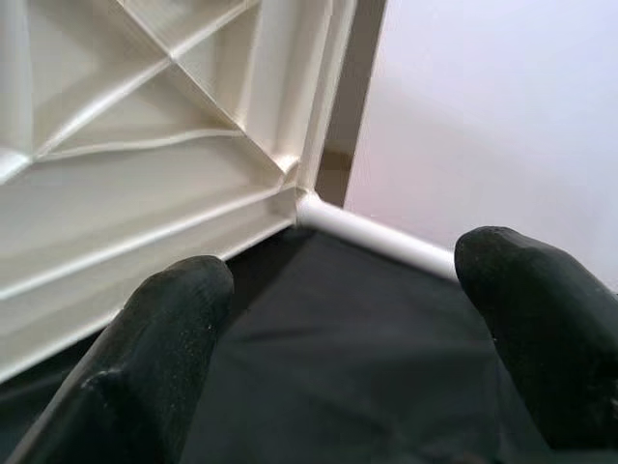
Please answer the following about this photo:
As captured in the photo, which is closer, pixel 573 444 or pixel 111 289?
pixel 573 444

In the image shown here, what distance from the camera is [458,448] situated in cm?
25.1

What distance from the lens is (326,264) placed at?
0.46 metres

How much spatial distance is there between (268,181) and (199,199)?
0.09 meters

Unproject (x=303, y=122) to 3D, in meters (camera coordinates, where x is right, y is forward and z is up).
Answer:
(-0.006, 0.354, 0.093)

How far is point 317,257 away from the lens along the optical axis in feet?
1.53

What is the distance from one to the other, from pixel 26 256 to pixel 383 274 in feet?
1.28

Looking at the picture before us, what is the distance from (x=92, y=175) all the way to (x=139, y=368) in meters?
0.17

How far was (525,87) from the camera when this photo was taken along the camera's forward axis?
1.530ft

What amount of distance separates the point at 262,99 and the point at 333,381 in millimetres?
212

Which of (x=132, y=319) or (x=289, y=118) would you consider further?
(x=289, y=118)

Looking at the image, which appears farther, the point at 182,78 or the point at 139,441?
the point at 182,78

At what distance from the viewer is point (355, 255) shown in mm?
512

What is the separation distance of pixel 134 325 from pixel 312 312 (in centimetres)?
30.2

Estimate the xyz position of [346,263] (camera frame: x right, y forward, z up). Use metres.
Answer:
(0.045, 0.485, -0.046)

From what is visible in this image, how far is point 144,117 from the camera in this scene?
0.22 m

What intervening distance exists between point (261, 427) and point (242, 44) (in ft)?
0.78

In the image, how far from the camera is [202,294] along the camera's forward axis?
0.08 meters

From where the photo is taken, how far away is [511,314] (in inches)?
3.06

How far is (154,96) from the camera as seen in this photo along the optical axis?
224mm

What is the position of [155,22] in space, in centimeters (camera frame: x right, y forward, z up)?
(-8.2, 20.9, 10.9)

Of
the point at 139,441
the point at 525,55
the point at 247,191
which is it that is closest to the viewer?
the point at 139,441

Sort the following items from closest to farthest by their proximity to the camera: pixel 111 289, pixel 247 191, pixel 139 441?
pixel 139 441 → pixel 111 289 → pixel 247 191
